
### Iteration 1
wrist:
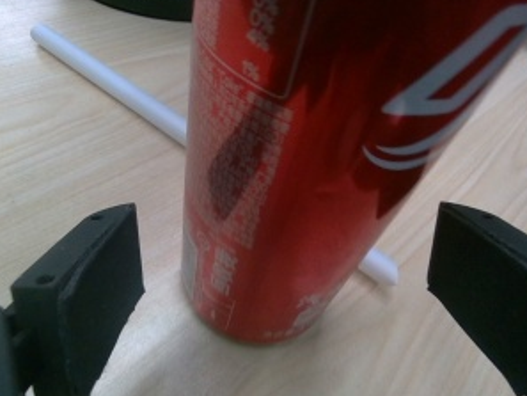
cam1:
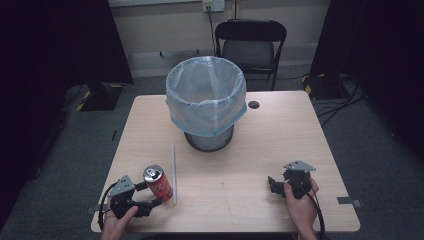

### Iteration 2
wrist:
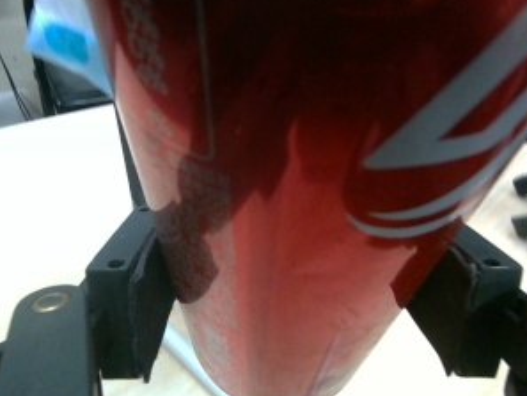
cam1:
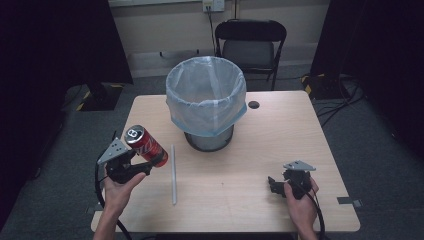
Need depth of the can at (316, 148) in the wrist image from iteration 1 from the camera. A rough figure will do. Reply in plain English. 0.07 meters.
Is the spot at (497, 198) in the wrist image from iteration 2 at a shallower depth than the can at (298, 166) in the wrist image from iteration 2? No.
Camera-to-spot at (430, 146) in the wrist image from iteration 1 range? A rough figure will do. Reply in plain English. I'd estimate 0.07 meters.
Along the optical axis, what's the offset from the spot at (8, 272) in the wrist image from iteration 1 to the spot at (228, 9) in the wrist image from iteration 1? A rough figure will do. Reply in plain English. Depth difference is -0.07 meters.
